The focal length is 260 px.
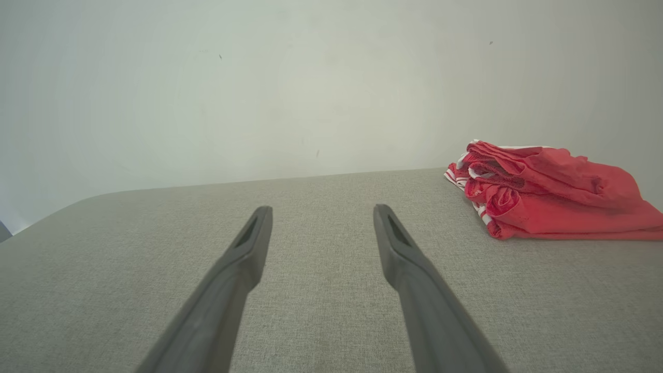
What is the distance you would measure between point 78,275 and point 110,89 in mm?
571

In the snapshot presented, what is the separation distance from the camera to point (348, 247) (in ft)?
0.932

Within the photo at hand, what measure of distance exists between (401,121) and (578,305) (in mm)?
479

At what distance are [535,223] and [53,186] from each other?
1247 millimetres

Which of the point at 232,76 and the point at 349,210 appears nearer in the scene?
the point at 349,210

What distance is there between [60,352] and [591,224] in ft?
1.744

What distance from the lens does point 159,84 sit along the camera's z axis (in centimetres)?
60.9

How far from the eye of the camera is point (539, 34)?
0.483 meters

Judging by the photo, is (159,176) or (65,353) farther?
(159,176)

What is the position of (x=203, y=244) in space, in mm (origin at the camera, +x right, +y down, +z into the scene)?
(-163, 48, 318)

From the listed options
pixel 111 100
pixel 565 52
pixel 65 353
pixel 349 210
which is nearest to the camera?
pixel 65 353

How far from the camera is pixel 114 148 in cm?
70.0

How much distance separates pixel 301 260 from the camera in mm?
274

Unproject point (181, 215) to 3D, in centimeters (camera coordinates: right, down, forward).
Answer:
(-23.7, 1.4, 39.5)

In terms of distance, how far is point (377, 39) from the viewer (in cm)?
51.9

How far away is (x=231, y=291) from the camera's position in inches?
2.76

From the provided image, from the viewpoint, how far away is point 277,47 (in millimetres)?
546

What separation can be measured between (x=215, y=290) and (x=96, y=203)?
0.654 m

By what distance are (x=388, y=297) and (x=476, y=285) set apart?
80mm

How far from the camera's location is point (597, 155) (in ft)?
1.864

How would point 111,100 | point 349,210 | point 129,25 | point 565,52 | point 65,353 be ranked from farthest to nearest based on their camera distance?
point 111,100 → point 129,25 → point 565,52 → point 349,210 → point 65,353

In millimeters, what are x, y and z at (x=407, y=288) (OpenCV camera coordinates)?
(23, 26, 79)

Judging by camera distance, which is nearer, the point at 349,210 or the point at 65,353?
the point at 65,353
